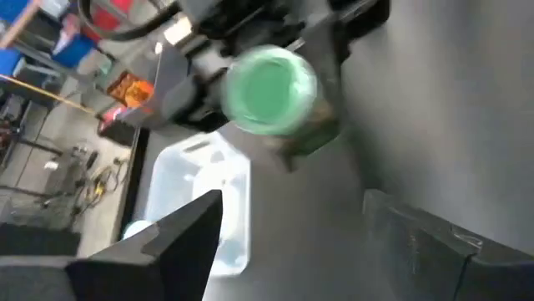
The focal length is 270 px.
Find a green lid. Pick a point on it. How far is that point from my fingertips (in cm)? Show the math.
Where the fingertips would meet: pixel (294, 200), depth ≈ 11.0 cm
Green lid: pixel (271, 82), depth ≈ 13.3 cm
Forward = object depth - fingertip depth = 13.3 - 11.0 = 2.3 cm
Right of the fingertips ≈ -0.9 cm
Down from the fingertips ≈ -5.4 cm
Distance = sqrt(forward^2 + right^2 + down^2) = sqrt(2.3^2 + (-0.9)^2 + (-5.4)^2) = 5.9 cm
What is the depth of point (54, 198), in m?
2.906
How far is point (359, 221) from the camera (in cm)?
30.9
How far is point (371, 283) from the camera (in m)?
0.277
